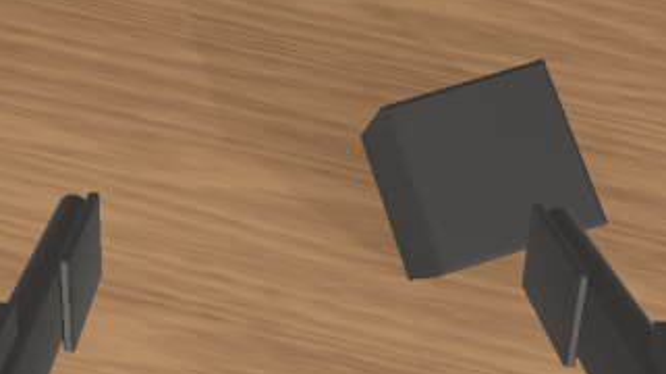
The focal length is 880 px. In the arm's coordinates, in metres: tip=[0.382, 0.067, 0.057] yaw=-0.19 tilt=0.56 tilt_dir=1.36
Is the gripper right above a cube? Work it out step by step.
Cube: pixel (476, 169)
Spot straight below the gripper: (290, 259)
Offset right in the image ~ 0.041 m
Offset up in the image ~ 0.020 m
Image right, in the arm's axes = (cos(yaw), sin(yaw)) = (cos(-0.19), sin(-0.19)) = (0.982, -0.189)
Image up, in the arm's axes = (-sin(yaw), cos(yaw)) = (0.189, 0.982)
Move = offset right * image right + offset up * image up = 0.041 * (0.982, -0.189) + 0.020 * (0.189, 0.982) = (0.044, 0.012) m
Target = tip + move = (0.382, 0.067) + (0.044, 0.012) = (0.426, 0.079) m
Distance to move = sqrt(0.044**2 + 0.012**2) = 0.046 m
Lined up (within 0.02 m)? 0.046 >= 0.02, so no
